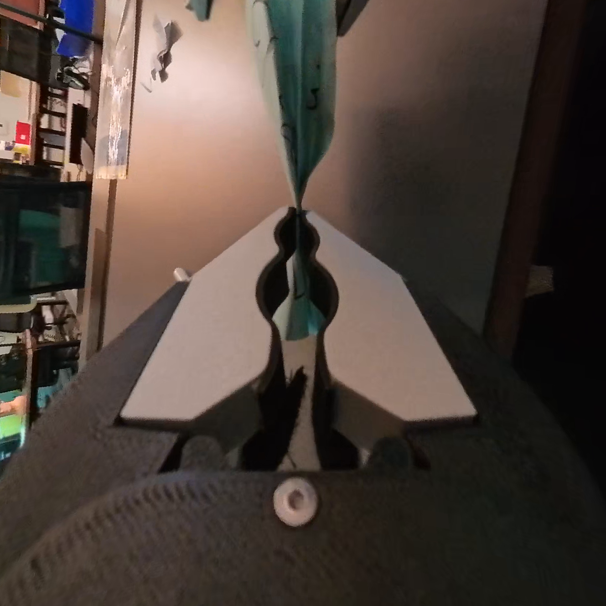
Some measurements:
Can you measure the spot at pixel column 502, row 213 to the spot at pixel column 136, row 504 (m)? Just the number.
0.131

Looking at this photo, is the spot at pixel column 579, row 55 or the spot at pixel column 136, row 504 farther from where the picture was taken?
spot at pixel column 579, row 55

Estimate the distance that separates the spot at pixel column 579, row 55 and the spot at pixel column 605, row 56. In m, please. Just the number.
0.013

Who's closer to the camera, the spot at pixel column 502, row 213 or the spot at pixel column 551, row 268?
spot at pixel column 502, row 213

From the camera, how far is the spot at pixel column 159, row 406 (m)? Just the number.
0.069

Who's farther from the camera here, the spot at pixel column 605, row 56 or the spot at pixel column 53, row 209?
spot at pixel column 53, row 209

